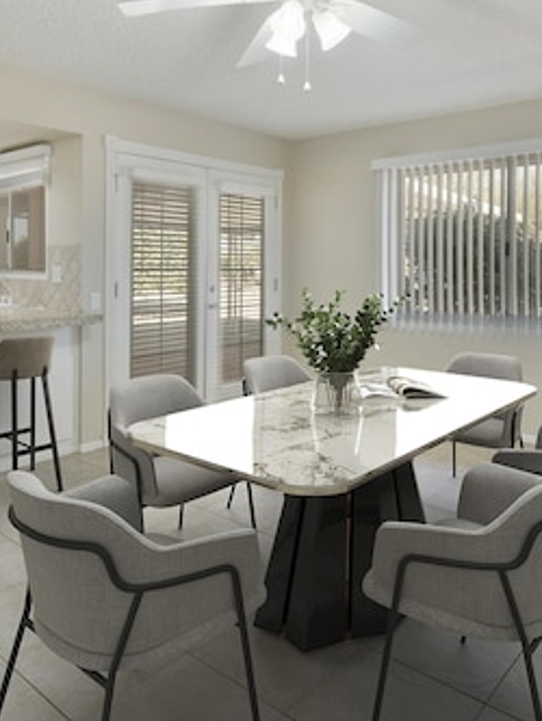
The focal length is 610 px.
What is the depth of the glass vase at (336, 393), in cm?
252.1
